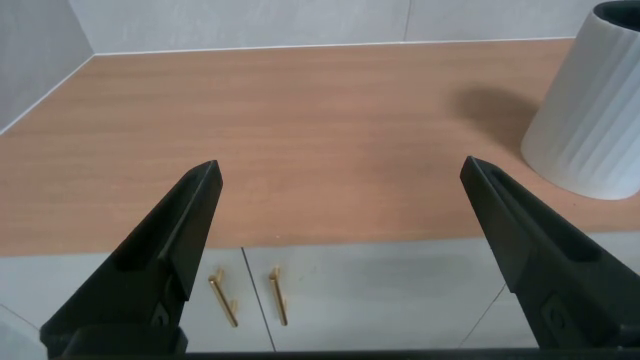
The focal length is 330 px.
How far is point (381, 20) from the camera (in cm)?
76.3
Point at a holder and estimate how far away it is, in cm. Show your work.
Location: (590, 110)
Edge pixels: (580, 28), (580, 194)
Size in the image = 194 - 28 = 166 px
Real size ~ 19.6 cm
Depth = focal length * real size / size in the image = 330 * 19.6 / 166 = 39.0 cm
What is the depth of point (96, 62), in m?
0.744
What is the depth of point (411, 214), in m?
0.386
